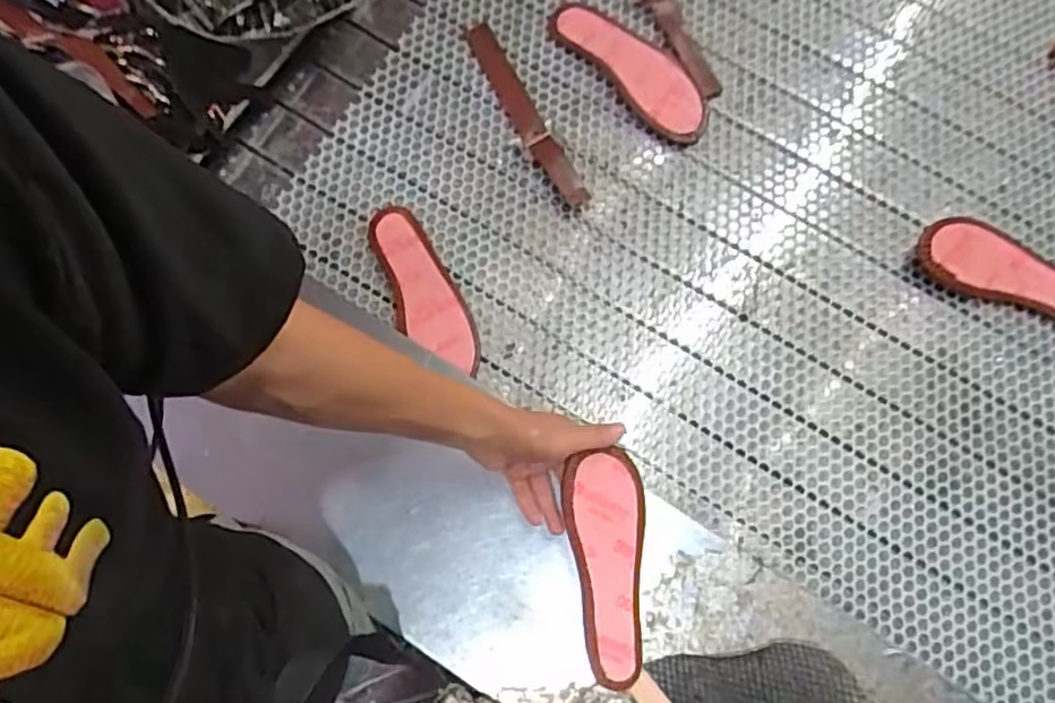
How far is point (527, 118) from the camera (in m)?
0.808
